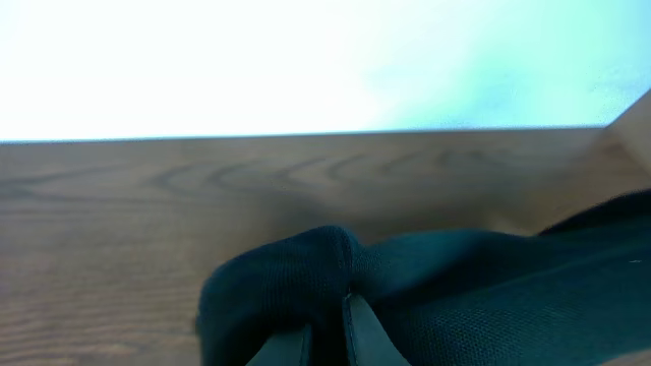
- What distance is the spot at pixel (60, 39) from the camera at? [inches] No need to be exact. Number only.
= 17
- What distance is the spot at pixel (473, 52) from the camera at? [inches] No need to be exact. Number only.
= 23
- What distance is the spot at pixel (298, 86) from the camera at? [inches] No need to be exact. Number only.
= 22
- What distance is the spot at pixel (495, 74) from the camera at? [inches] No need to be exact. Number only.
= 25
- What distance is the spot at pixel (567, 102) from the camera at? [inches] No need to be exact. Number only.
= 30
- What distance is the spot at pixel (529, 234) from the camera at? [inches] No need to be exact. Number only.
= 24
